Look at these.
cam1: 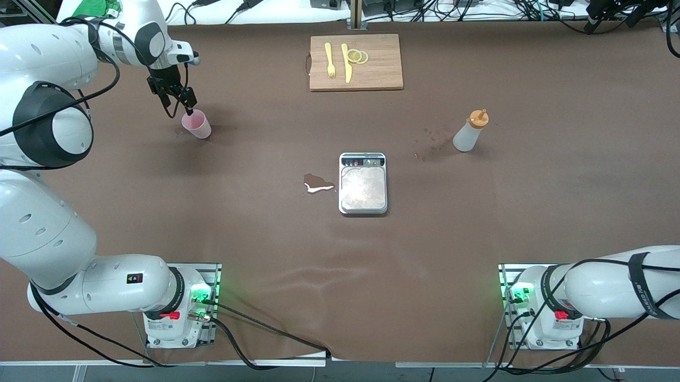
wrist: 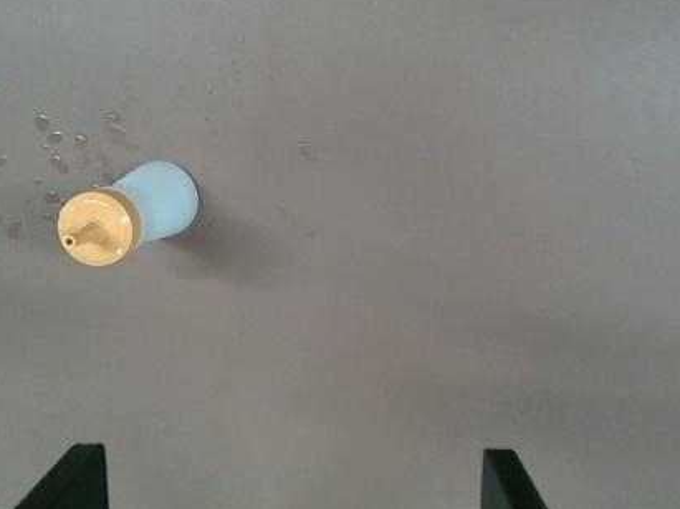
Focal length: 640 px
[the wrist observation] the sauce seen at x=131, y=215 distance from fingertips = 32.2 cm.
